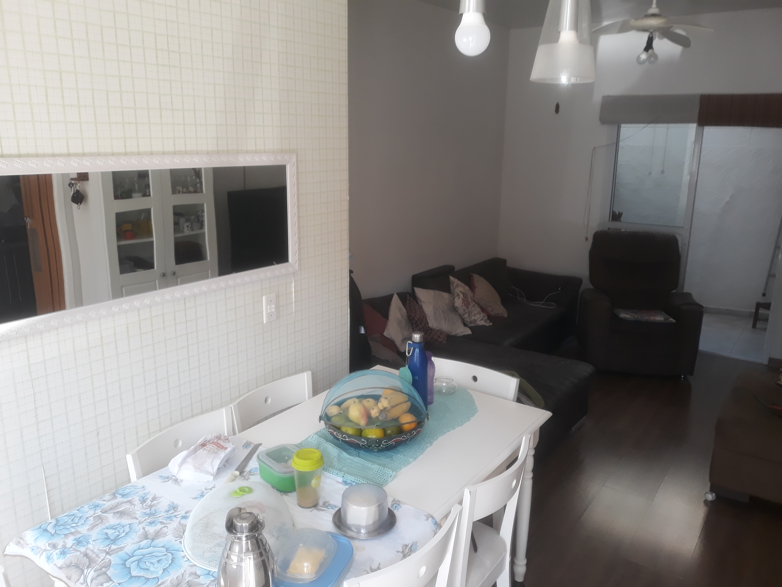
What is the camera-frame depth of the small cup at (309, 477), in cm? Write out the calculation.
Edge pixels: (307, 448), (307, 507)
Physical size across the view ≈ 17.5 cm
Size in the image = 507 − 448 = 59 px
Focal length ≈ 610 px
Depth = focal length × physical size ÷ size in the image = 610 × 17.5 ÷ 59 = 180.9 cm
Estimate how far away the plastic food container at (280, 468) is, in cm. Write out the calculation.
Edge pixels: (282, 444), (282, 492)
Physical size across the view ≈ 14.9 cm
Size in the image = 492 − 444 = 48 px
Depth = focal length × physical size ÷ size in the image = 610 × 14.9 ÷ 48 = 189.4 cm
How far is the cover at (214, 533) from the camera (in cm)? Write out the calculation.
Edge pixels: (185, 531), (294, 531)
Physical size across the view ≈ 29.4 cm
Size in the image = 294 − 185 = 109 px
Depth = focal length × physical size ÷ size in the image = 610 × 29.4 ÷ 109 = 164.5 cm
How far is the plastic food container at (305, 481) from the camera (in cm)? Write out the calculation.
Edge pixels: (307, 447), (307, 507)
Physical size across the view ≈ 17.5 cm
Size in the image = 507 − 447 = 60 px
Depth = focal length × physical size ÷ size in the image = 610 × 17.5 ÷ 60 = 177.9 cm
